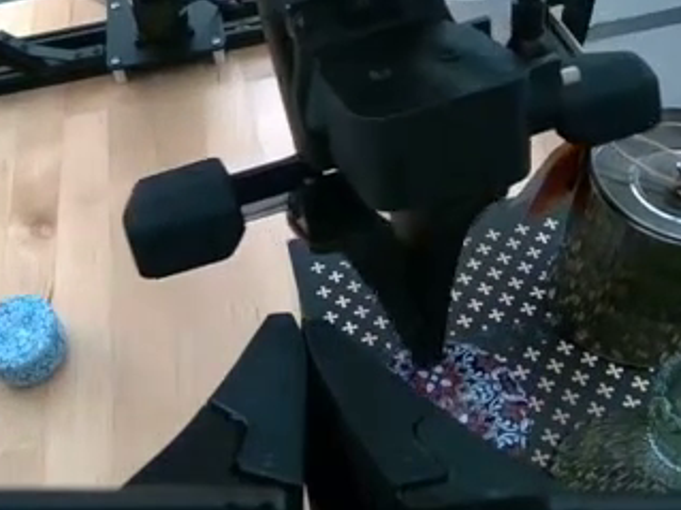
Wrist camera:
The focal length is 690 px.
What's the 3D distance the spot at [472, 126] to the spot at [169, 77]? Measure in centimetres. 57.5 centimeters.
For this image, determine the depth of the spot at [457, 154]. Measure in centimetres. 19.1 centimeters.
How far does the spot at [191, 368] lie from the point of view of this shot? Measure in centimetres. 49.4 centimeters.
